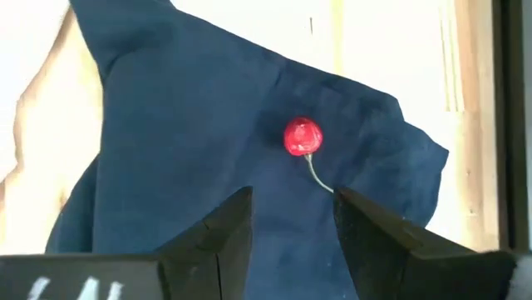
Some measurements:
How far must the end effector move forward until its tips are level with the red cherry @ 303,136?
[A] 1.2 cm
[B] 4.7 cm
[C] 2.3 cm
[B]
